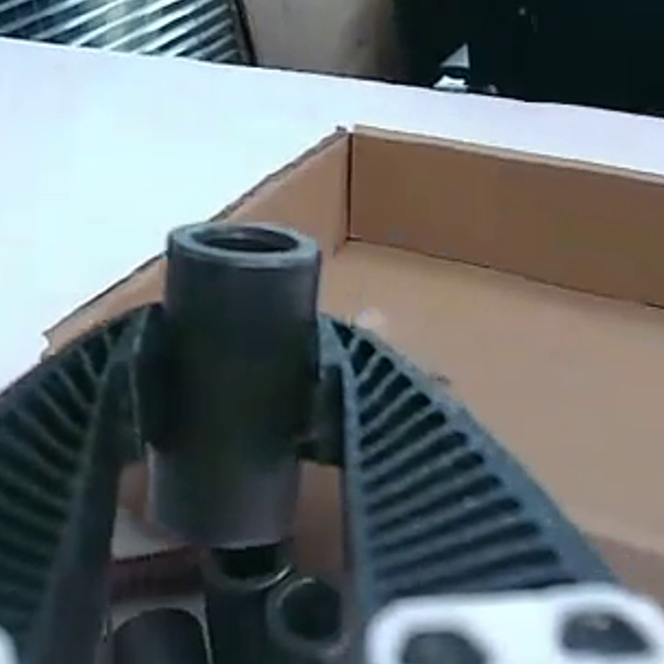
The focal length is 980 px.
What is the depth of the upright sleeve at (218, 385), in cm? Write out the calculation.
Actual size ≈ 1.9 cm
Opposite edges: (164, 381), (314, 393)
Size in pixels = √((314 - 164)² + (393 - 381)²) = 150 px
Depth = focal length · actual size / size in pixels = 980 · 1.9 / 150 = 12.4 cm
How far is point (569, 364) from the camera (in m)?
0.27
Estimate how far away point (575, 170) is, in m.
0.29
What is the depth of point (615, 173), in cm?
28.5
